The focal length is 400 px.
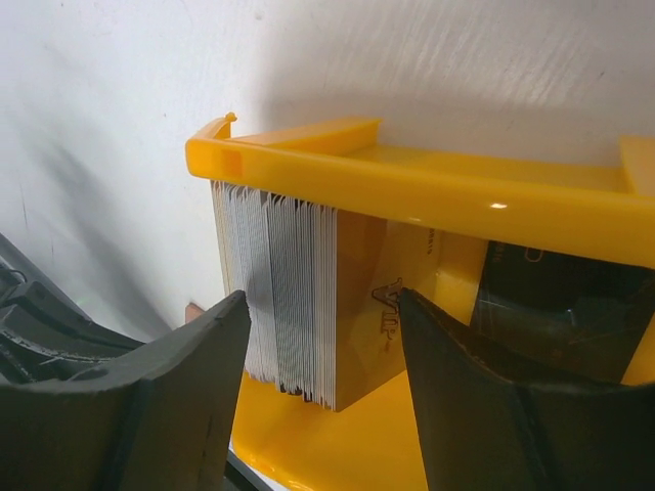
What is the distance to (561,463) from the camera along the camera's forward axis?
2.01 inches

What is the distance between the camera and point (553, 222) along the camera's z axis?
6.7 cm

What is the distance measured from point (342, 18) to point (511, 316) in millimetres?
135

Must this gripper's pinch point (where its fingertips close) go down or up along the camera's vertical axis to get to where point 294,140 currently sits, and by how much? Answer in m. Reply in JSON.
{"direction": "up", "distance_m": 0.047}

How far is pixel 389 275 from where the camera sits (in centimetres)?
14.4

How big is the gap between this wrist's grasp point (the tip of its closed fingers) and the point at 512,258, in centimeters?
7.4

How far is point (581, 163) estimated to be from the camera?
127 millimetres

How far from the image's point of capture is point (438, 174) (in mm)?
76

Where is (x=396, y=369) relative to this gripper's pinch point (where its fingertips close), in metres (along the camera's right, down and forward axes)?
(0.032, 0.037, 0.024)

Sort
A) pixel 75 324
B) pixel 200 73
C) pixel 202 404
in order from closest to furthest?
pixel 202 404, pixel 200 73, pixel 75 324

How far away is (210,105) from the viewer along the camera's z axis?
0.643 ft

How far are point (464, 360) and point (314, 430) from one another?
0.092 meters

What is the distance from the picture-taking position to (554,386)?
62mm

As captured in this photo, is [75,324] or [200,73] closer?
[200,73]

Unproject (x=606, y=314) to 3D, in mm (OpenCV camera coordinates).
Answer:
(101, 24, 140)

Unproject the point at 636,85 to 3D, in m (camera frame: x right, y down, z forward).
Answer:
(0.090, -0.047, 0.113)

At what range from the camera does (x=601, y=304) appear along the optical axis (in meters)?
0.139

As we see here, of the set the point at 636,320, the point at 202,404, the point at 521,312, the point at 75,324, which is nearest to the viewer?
the point at 202,404

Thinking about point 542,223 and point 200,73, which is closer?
point 542,223

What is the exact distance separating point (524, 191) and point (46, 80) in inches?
12.20

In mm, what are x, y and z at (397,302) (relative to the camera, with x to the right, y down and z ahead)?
(27, 21, 154)

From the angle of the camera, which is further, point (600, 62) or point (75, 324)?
point (75, 324)

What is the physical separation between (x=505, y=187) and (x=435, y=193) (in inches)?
0.49

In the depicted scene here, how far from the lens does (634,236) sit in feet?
0.205

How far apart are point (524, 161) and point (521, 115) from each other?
1.5 cm

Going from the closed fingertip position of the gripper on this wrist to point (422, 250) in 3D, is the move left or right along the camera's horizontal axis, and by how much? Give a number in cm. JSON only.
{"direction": "right", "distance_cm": 3.9}

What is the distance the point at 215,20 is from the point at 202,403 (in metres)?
0.164
